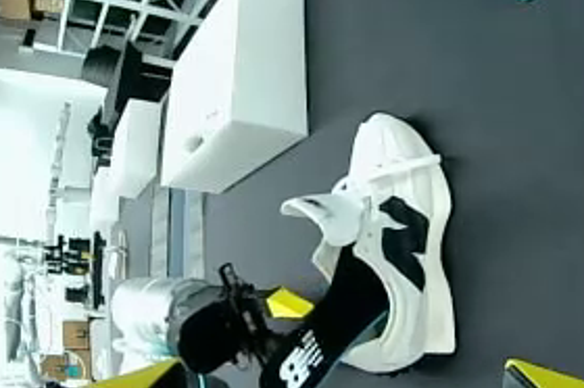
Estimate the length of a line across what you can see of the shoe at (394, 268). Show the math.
True size ≈ 23.2 cm
Endpoints: (350, 158), (428, 352)
Size in the image = √((428 − 350)² + (352 − 158)²) = 209 px
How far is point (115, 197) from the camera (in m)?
2.34
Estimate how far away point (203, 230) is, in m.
1.05
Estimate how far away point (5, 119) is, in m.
3.69
